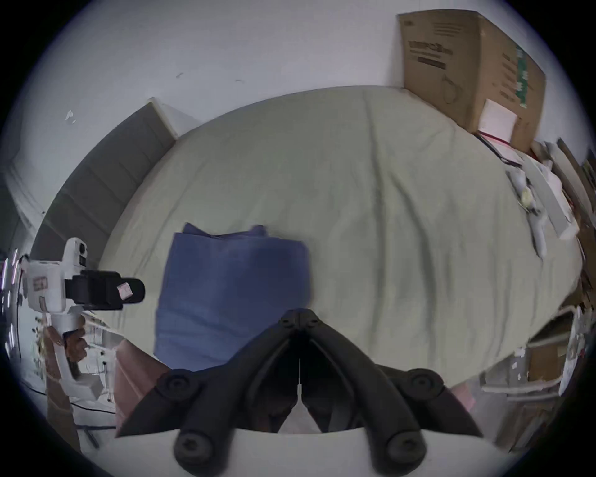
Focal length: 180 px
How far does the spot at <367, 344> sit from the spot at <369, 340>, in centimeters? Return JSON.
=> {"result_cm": 0.5}
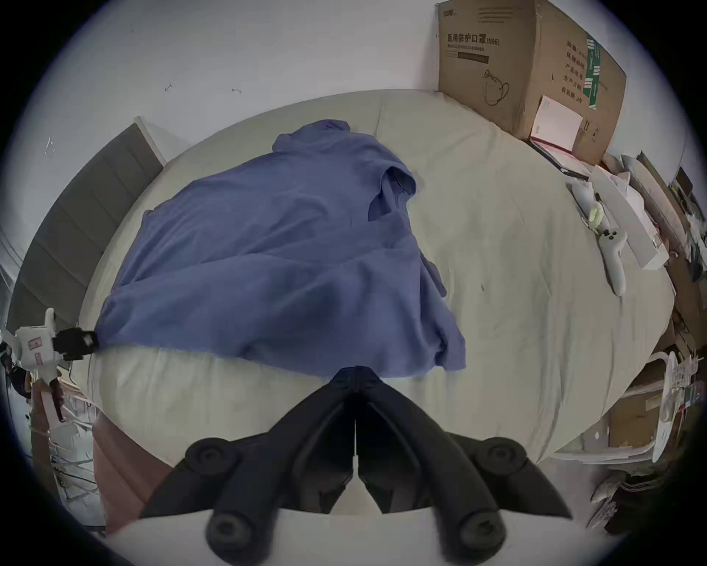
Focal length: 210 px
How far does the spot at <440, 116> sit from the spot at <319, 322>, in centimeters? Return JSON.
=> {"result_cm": 59.1}
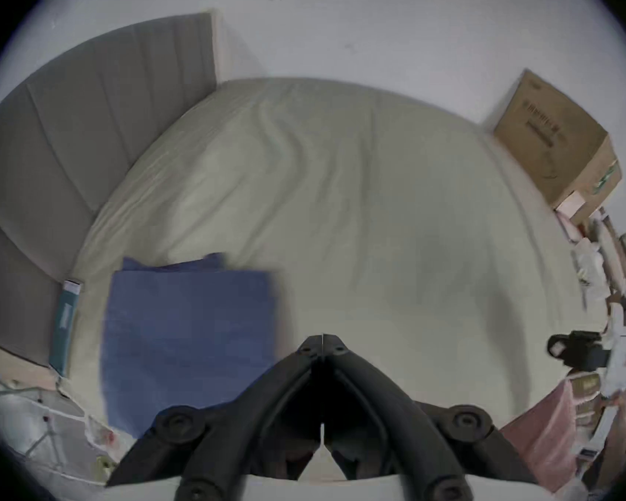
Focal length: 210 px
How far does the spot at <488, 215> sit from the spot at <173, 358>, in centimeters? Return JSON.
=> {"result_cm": 61.7}
